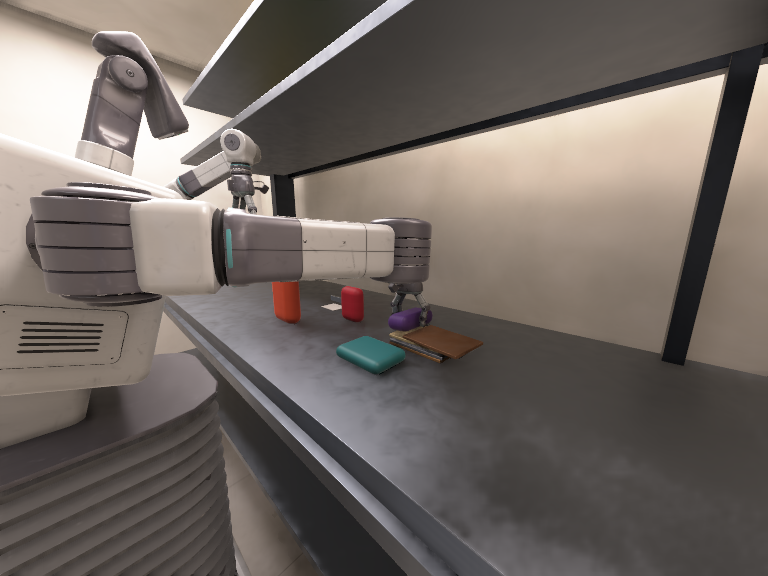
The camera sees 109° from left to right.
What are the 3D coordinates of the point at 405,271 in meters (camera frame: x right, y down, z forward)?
(0.032, -0.024, 0.401)

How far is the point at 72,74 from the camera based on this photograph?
1.579m

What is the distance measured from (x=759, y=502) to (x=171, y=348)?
277.2 centimetres

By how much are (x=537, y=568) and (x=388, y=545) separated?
7.17 inches

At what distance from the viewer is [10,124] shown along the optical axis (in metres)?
1.454

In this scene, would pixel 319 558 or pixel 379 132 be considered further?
pixel 379 132

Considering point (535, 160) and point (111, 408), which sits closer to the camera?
point (111, 408)

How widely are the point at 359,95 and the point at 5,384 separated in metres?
0.836

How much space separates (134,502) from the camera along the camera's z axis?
0.405 metres

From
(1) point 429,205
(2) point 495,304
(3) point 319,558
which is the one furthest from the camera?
(1) point 429,205

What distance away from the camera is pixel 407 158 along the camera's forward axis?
1.312 meters

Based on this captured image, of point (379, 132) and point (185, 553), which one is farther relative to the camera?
point (379, 132)

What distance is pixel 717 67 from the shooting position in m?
0.590

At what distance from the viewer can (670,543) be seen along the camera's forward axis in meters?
0.298

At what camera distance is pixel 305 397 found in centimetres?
55.7

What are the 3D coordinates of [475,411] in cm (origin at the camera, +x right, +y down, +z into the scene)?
(17.2, 23.3, 51.4)

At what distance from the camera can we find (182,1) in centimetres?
138.5

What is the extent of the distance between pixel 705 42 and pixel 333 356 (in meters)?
1.027

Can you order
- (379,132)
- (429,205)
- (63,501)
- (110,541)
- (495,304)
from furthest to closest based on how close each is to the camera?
(429,205) → (495,304) → (379,132) → (110,541) → (63,501)

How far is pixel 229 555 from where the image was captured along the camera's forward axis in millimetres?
562

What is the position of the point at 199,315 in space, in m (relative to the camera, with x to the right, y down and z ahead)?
(-0.737, 0.110, 1.088)

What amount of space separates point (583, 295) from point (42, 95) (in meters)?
2.856

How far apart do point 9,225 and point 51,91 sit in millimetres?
2207
